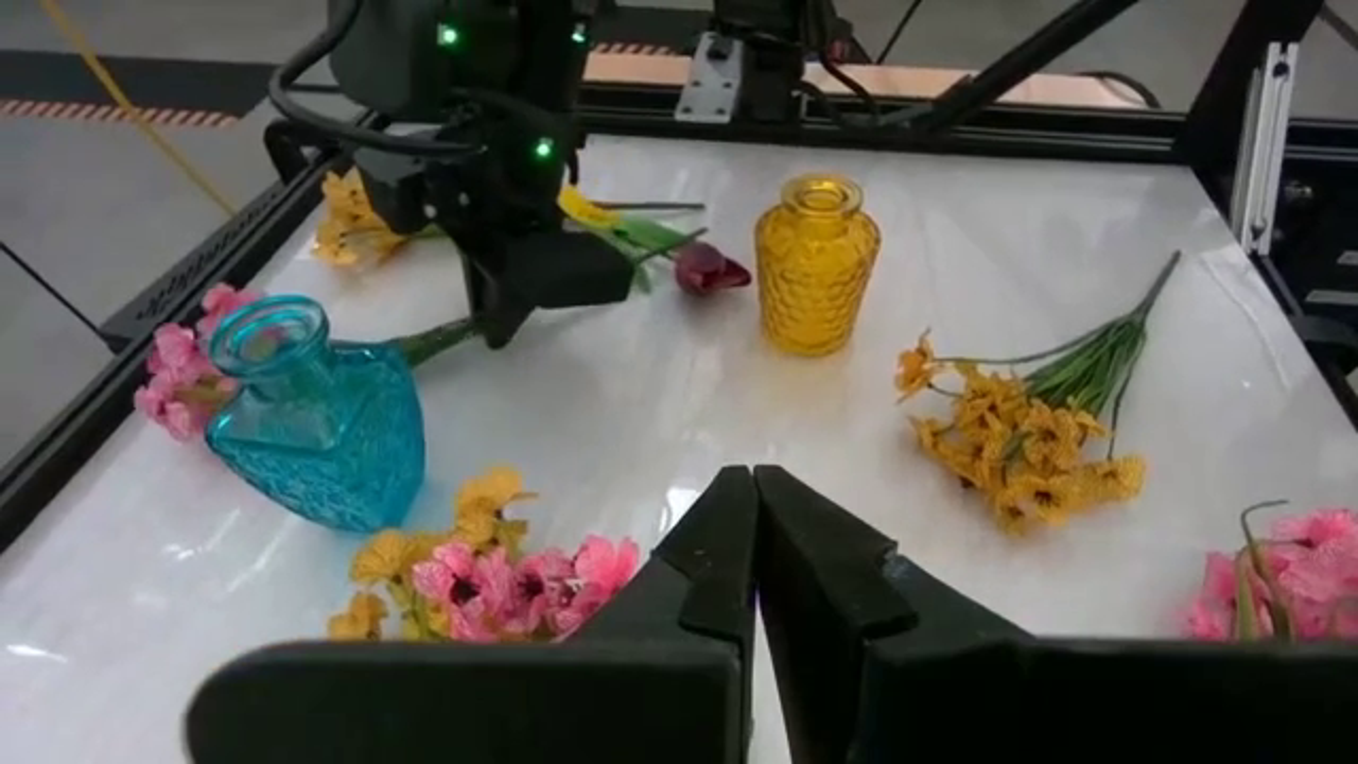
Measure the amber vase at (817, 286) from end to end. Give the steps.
True span: about 10.9 cm
Edge pixels: (817, 175), (817, 355)
Span in the image = 355 - 175 = 180 px
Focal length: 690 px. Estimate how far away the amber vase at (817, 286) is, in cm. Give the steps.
Depth = focal length * true span / span in the image = 690 * 10.9 / 180 = 41.8 cm
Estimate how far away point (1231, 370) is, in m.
0.421
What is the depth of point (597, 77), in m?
0.700
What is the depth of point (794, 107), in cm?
61.8
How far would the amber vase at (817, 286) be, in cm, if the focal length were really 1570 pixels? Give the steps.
Depth = focal length * true span / span in the image = 1570 * 10.9 / 180 = 95.1 cm
